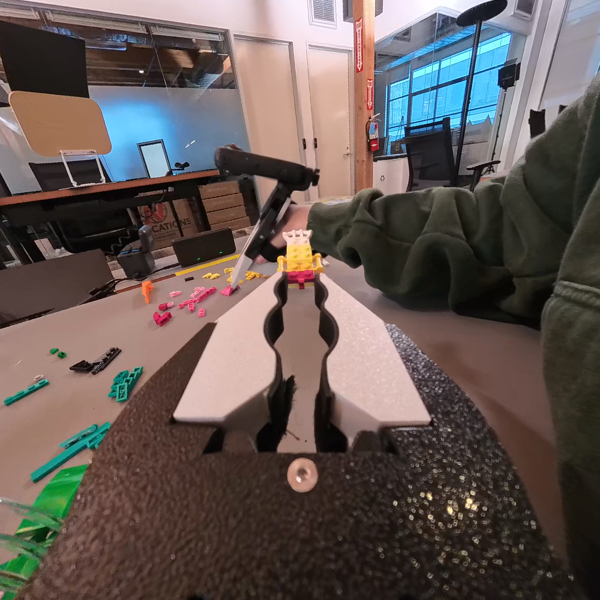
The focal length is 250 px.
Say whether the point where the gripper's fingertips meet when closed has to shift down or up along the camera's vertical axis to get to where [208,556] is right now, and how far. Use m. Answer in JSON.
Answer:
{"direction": "down", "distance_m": 0.056}

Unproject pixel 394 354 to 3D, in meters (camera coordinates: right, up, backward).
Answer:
(0.031, -0.018, -0.082)

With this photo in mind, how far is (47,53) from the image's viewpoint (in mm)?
1017

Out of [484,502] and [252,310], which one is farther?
[252,310]

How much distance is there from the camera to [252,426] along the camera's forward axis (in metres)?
0.070

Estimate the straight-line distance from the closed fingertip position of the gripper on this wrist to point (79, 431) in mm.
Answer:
219

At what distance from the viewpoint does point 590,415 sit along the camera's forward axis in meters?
0.108

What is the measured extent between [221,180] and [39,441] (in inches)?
166.04

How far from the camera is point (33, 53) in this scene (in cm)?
98.8

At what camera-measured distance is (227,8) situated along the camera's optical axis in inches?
121.95

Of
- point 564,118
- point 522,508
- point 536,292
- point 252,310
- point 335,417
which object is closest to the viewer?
point 522,508

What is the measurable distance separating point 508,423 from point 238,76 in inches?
177.90

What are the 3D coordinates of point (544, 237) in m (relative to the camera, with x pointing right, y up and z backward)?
(0.211, 0.054, -0.217)

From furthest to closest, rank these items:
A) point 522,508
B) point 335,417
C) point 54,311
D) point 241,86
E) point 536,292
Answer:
point 241,86 → point 54,311 → point 536,292 → point 335,417 → point 522,508

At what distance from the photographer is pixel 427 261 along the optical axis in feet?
0.893

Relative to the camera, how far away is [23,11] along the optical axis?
7.709ft

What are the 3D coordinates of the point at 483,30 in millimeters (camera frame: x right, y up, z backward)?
(3238, 4745, -4431)

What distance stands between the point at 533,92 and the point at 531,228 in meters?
6.541

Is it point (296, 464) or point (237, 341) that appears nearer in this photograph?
point (296, 464)

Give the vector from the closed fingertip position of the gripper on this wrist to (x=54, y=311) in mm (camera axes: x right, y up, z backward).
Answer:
(-440, -36, -298)

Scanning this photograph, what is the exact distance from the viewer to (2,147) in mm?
2473

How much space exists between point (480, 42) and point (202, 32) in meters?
5.153

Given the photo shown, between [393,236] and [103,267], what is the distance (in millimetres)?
565

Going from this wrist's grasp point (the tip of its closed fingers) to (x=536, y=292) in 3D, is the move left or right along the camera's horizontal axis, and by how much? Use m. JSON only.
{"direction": "right", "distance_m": 0.217}

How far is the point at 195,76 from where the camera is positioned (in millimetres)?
3213

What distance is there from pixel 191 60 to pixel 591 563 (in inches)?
180.25

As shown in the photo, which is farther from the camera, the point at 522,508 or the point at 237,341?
the point at 237,341
